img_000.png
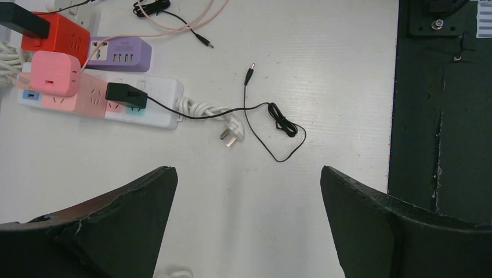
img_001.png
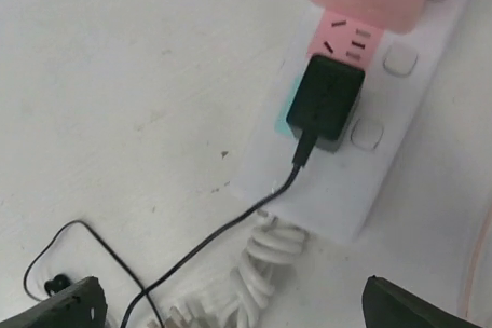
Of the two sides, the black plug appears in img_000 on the left.
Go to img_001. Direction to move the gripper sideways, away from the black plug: left.
